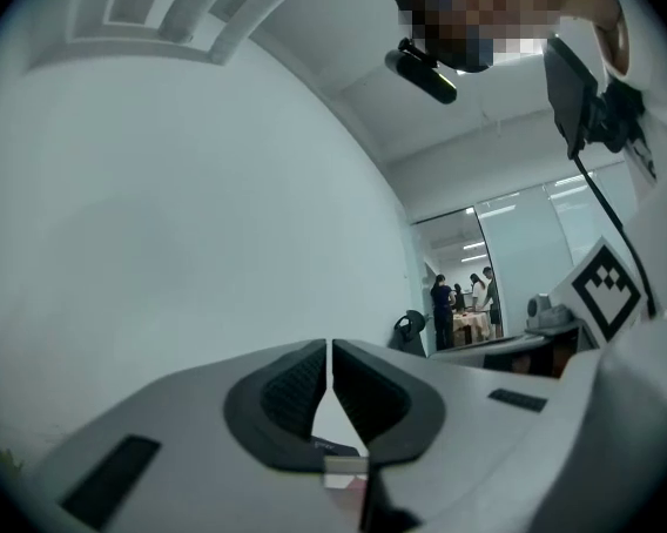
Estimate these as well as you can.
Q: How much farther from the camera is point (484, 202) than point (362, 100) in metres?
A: Approx. 0.36 metres.
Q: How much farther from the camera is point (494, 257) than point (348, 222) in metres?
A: Approx. 1.12 metres.
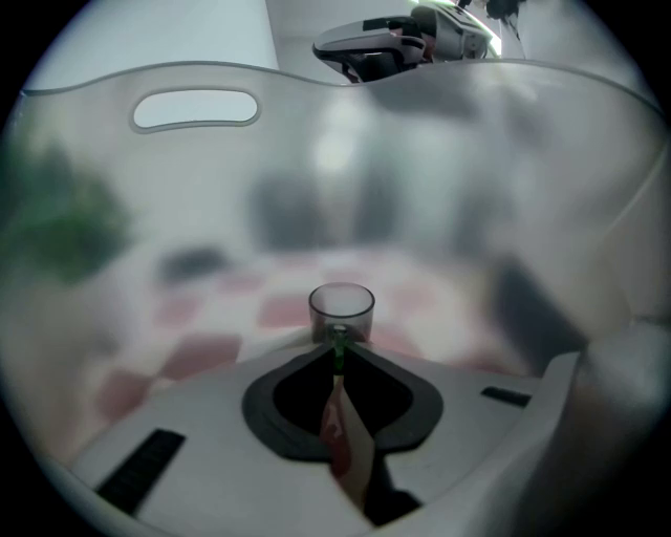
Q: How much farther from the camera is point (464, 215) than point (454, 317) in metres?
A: Approx. 0.08 metres.
